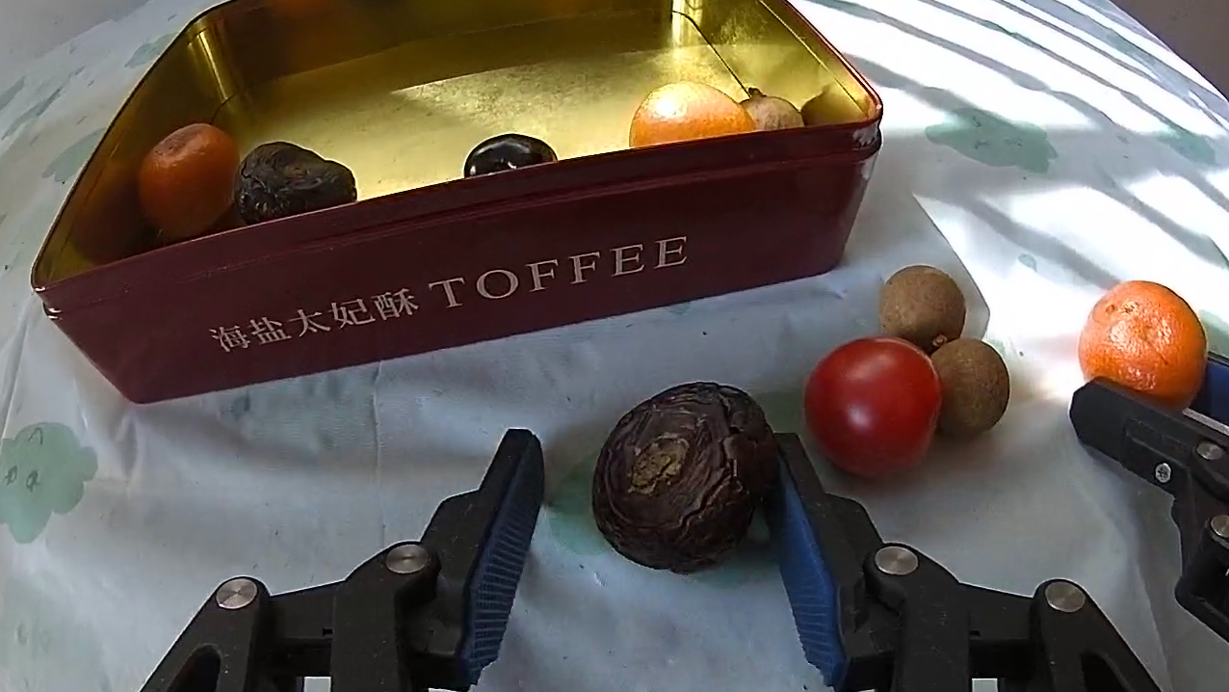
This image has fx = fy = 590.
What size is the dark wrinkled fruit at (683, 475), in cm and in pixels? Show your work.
Real size ≈ 3.9 cm
Opposite edges: (627, 558), (742, 390)
Apparent size = √((742 - 627)² + (558 - 390)²) = 204 px
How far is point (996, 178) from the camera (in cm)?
20.0
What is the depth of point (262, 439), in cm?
12.5
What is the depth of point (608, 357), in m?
0.146
